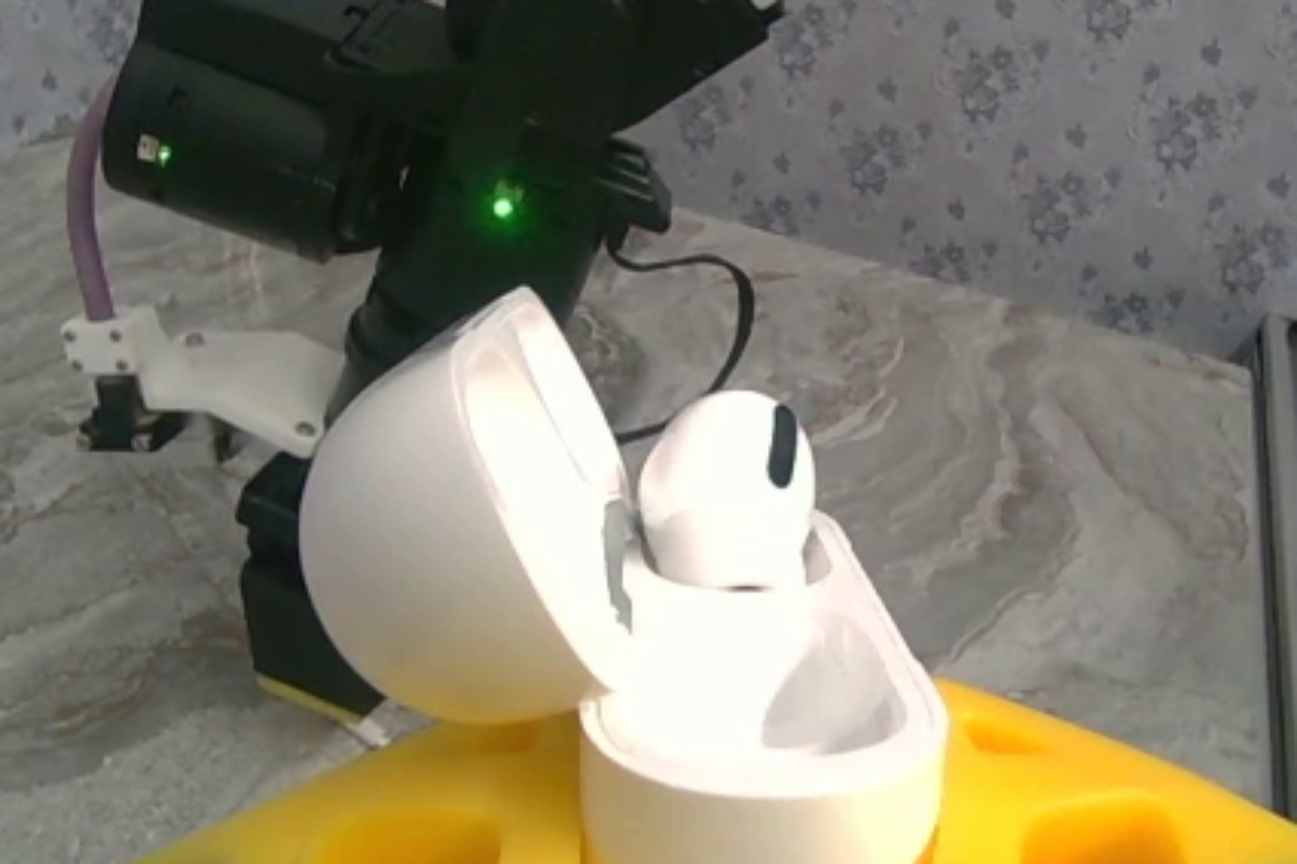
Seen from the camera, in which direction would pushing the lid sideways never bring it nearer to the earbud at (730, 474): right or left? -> Left
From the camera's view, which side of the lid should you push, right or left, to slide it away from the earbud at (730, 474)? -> Right
